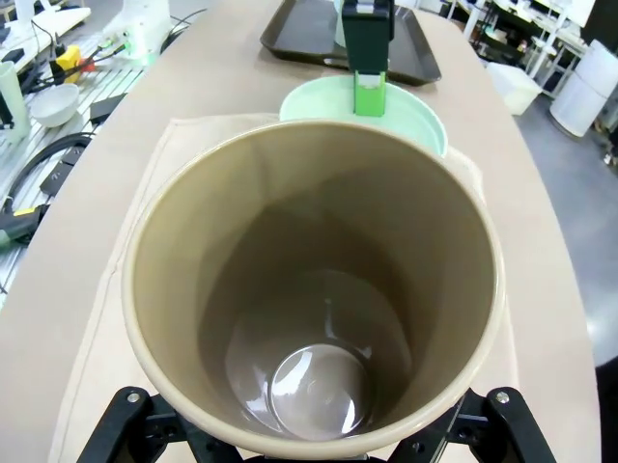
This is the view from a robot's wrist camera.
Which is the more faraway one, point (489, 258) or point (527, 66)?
point (527, 66)
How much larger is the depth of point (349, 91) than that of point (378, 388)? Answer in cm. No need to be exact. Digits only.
11
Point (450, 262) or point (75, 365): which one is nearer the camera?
point (450, 262)
